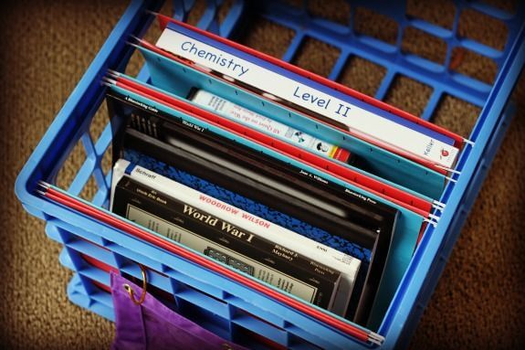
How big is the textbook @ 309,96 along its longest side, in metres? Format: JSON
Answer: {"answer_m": 0.275}
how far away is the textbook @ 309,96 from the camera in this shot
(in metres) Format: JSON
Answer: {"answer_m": 1.000}
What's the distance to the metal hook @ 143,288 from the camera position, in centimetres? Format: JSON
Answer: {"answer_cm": 101.4}
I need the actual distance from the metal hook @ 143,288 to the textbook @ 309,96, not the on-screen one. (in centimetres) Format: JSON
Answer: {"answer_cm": 22.2}
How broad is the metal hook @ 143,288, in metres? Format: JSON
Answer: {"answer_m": 0.020}
